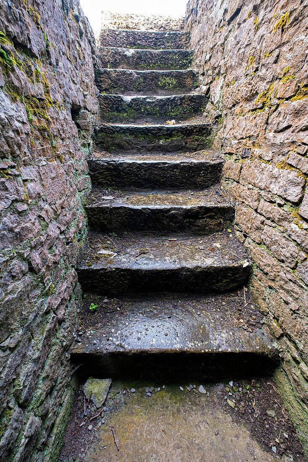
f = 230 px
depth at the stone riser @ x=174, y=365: 1073 millimetres
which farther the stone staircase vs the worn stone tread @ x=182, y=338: The stone staircase
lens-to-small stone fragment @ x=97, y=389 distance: 1062 millimetres
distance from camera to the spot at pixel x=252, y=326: 1129 millimetres
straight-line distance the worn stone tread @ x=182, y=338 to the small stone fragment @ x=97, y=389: 459 millimetres
